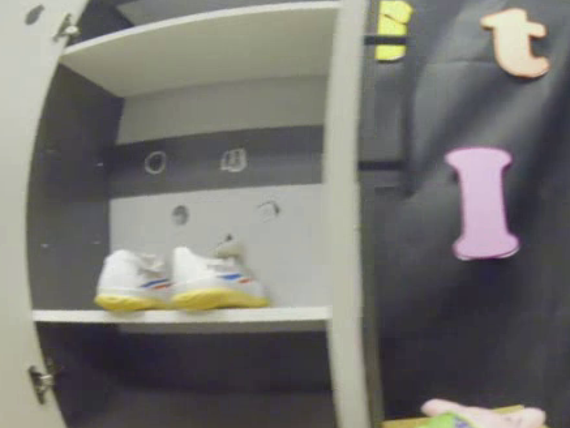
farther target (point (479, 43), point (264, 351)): point (479, 43)
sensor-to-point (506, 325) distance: 33.9 inches
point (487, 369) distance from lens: 33.5 inches
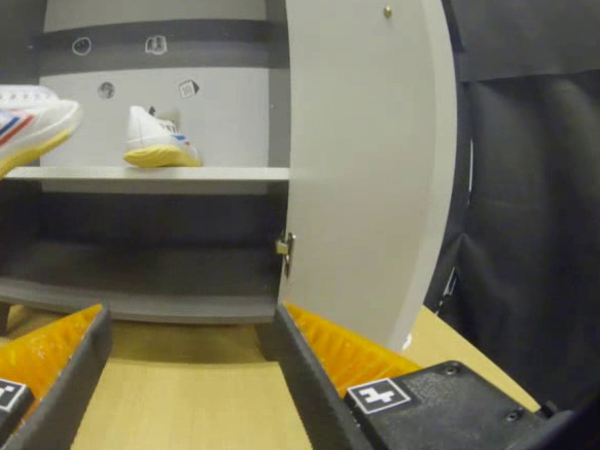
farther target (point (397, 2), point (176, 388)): point (176, 388)
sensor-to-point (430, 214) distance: 6.6 inches
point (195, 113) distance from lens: 23.4 inches
